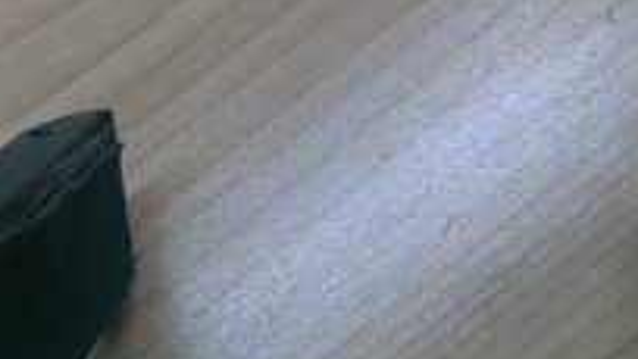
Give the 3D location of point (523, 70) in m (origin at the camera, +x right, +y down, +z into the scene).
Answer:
(0.036, -0.019, 0.116)

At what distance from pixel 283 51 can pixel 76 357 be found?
61 mm

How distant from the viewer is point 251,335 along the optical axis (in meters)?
0.100

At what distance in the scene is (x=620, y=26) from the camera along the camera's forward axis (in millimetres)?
119

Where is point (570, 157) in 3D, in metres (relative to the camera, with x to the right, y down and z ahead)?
(0.041, -0.004, 0.109)

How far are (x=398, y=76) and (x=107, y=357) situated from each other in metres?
0.064

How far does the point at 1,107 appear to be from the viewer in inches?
4.54

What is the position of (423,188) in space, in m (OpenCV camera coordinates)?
(0.017, 0.001, 0.108)

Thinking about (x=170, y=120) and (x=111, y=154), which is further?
(x=170, y=120)

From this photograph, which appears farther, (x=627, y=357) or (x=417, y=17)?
(x=417, y=17)

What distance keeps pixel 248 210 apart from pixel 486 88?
4.5cm

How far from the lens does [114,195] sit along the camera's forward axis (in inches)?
3.50

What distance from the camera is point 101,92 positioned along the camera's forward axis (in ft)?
0.380

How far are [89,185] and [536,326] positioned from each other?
0.213 ft

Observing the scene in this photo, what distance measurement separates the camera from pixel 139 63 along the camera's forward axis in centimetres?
11.8

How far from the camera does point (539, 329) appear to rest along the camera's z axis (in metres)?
0.099

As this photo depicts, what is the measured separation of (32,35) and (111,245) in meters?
0.052

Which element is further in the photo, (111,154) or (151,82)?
(151,82)

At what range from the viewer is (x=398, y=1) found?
0.122m

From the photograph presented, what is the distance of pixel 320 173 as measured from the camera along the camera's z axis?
10.9 cm

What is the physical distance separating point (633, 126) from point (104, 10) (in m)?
0.094
